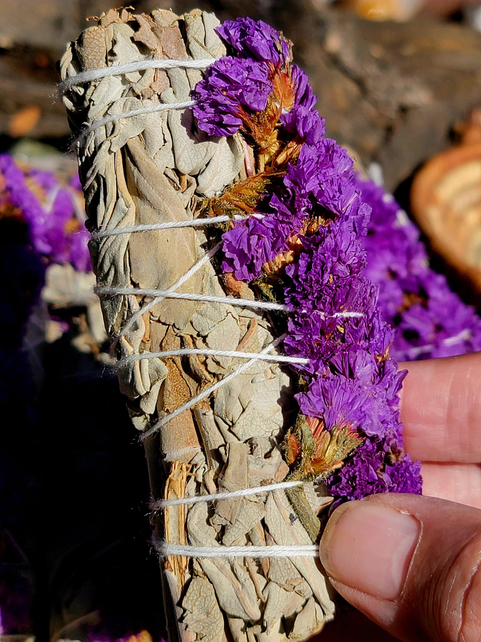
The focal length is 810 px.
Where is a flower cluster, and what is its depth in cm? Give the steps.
Position in the image: (309, 265)
Edges: (240, 18), (371, 492)
Size in the image = √((371 - 240)² + (492 - 18)²) = 492 px
Real size ≈ 8.0 cm
Depth = focal length × real size / size in the image = 810 × 8.0 / 492 = 13.2 cm
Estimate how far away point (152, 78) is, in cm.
13.0
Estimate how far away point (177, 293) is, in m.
0.129
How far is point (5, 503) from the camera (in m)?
0.173
